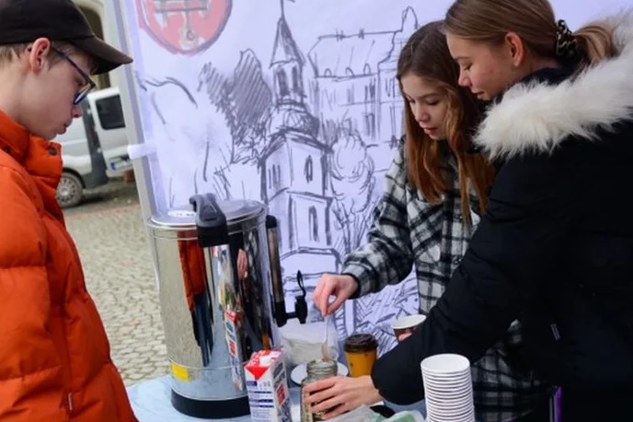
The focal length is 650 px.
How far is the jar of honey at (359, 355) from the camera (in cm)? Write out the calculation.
Edges: (361, 333), (361, 376)
Real span ≈ 11.0 cm
Span in the image = 376 - 333 = 43 px
Depth = focal length * real span / span in the image = 650 * 11.0 / 43 = 166.3 cm
